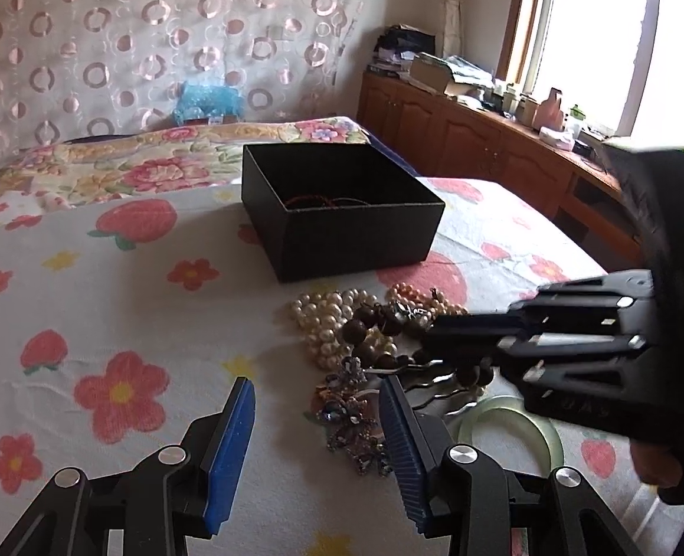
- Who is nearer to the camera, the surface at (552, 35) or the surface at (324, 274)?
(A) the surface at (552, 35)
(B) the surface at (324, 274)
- B
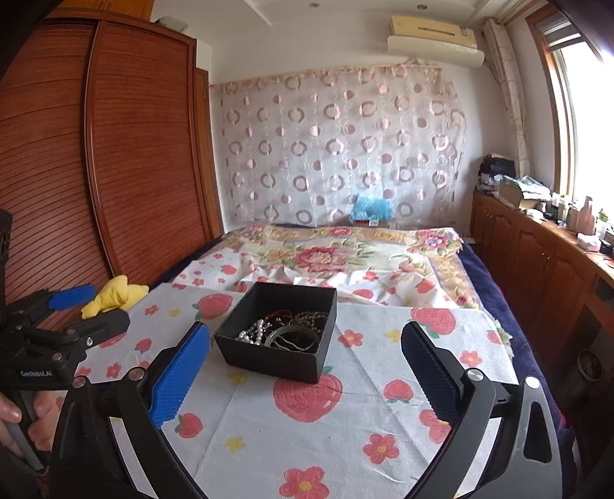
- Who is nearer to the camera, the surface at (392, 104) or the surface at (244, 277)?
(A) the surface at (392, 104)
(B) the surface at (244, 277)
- B
